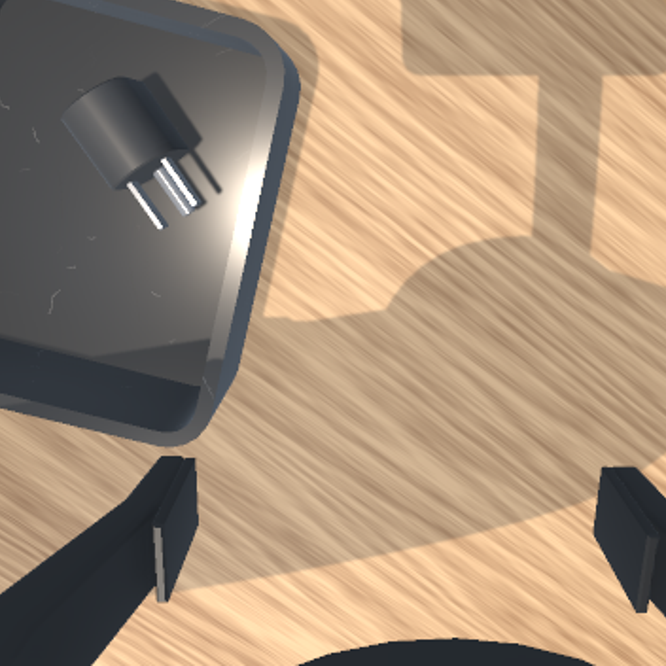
Operator: How much do the fingers need to go left or right to get in line with the plug? Roughly is fine.
Robot: Left 7 cm.
Operator: how much to nudge the hand left or right for the tray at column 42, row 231
Roughly is fine.
Robot: Left 12 cm.
Operator: How much more must the gripper move forward for its fingers to be level with the plug? Roughly is fine.
Robot: 6 cm.
Operator: What's the distance from the claw tips to the point at column 159, row 636? Roughly is fine.
Robot: 18 cm.
Operator: How far is the point at column 21, row 148 from the end of the gripper fingers? Roughly is fine.
Robot: 17 cm.
Operator: As the gripper's camera sees it, which way, up or down, to aim at the tray?
Robot: Up.
